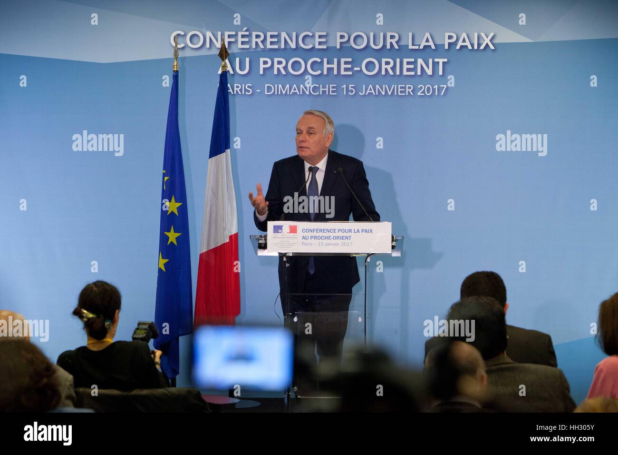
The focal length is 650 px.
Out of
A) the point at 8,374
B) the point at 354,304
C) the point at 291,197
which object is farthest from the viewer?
the point at 291,197

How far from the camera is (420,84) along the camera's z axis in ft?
19.5

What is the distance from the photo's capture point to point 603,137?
5.89 m

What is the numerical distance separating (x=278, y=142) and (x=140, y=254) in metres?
1.62

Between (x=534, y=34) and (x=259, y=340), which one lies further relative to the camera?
(x=534, y=34)

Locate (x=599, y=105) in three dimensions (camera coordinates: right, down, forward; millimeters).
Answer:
(2624, -1098, 5898)

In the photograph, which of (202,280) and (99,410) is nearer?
(99,410)

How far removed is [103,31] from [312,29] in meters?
1.92

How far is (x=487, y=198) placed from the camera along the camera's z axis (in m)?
5.92

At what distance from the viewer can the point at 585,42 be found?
5938 millimetres

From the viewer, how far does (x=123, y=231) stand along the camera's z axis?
19.5ft

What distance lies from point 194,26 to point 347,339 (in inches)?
138

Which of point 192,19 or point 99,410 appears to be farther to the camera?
point 192,19

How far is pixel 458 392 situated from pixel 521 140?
12.2 ft

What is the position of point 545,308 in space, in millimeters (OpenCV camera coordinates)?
(2114, 726, 5844)

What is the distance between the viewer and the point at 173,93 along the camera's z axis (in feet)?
18.3

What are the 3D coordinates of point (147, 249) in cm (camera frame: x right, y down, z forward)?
(-147, 20, 595)

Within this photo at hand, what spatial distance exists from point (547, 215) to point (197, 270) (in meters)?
3.20

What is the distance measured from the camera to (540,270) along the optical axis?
585 centimetres

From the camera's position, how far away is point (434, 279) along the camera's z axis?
5.91 metres

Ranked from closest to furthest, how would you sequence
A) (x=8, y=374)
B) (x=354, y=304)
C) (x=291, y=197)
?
(x=8, y=374), (x=354, y=304), (x=291, y=197)

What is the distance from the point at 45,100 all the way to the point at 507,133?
4.22m

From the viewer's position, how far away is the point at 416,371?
3803 mm
